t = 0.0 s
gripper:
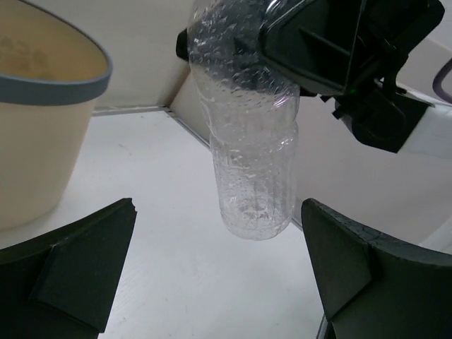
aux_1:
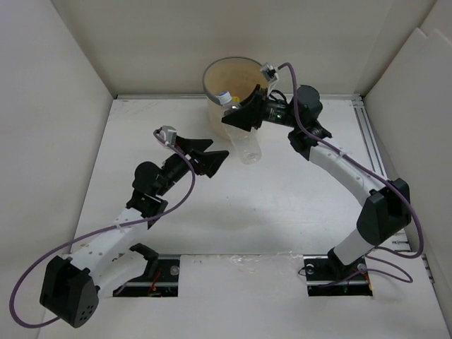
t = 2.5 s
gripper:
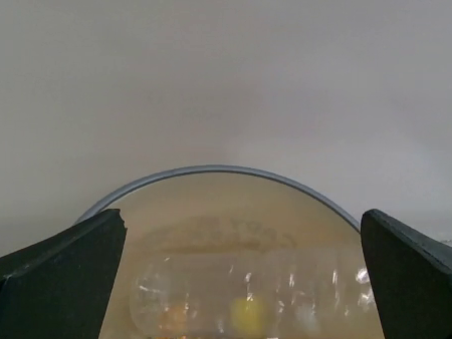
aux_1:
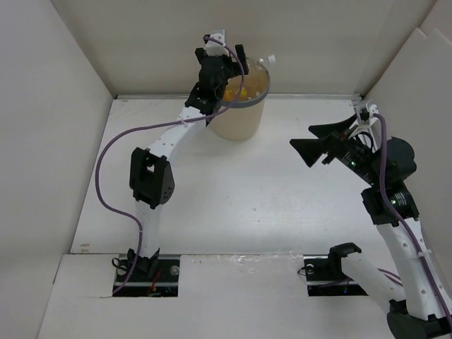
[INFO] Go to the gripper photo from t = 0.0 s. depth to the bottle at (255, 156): 19.1 centimetres
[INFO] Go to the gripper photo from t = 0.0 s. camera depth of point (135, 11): 64.5 centimetres
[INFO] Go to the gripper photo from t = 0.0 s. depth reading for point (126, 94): 79.5 centimetres
